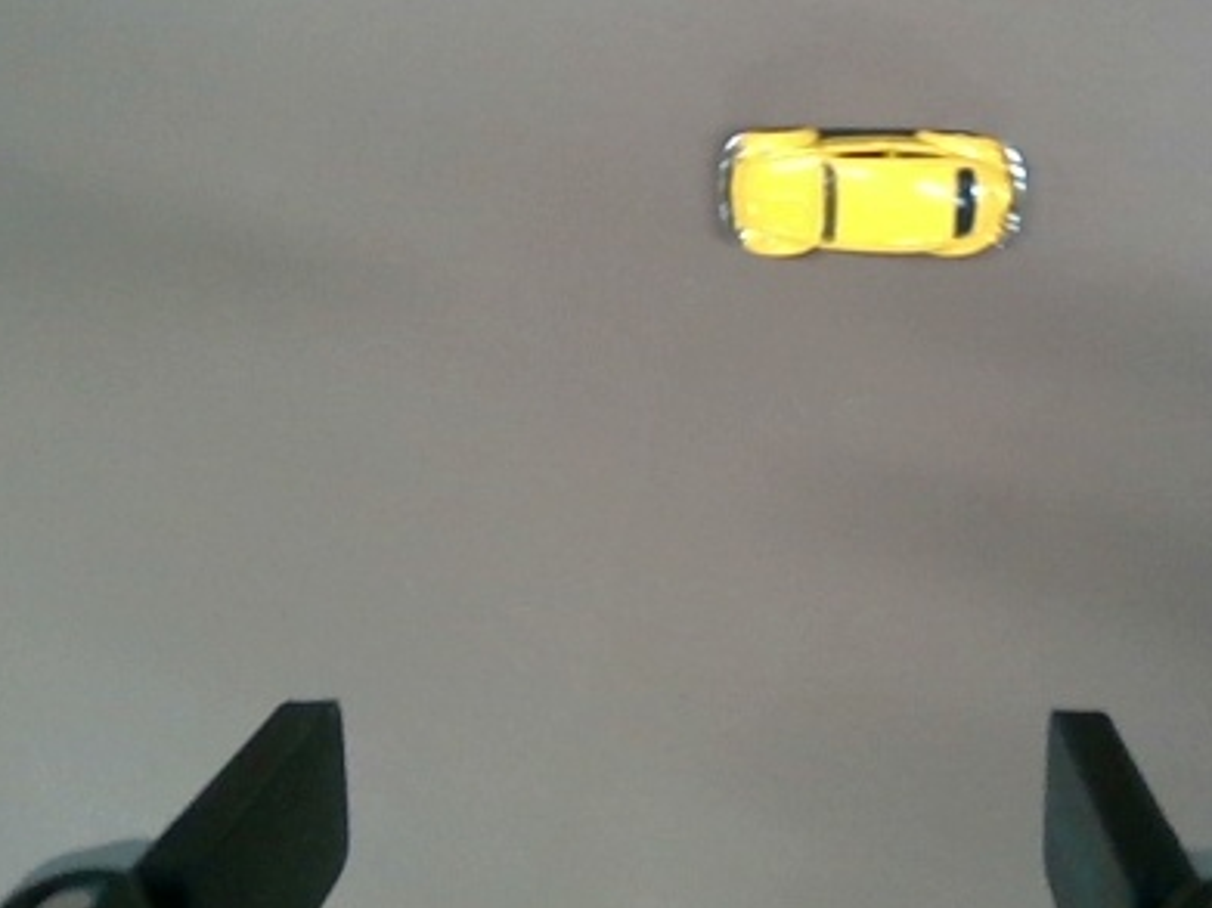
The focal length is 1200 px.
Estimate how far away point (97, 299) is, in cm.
48.6
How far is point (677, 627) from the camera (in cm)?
51.6
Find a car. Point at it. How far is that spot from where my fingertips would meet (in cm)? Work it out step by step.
Where the fingertips would meet: at (706, 735), depth ≈ 16.4 cm
Car: at (940, 193), depth ≈ 43.3 cm
Ahead = object depth − fingertip depth = 43.3 − 16.4 = 26.9 cm
Right of the fingertips ≈ 6.7 cm
Down from the fingertips ≈ -9.8 cm
Total distance = √(ahead² + right² + down²) = √(26.9² + 6.7² + (-9.8)²) = 29.4 cm
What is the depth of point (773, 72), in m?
0.454
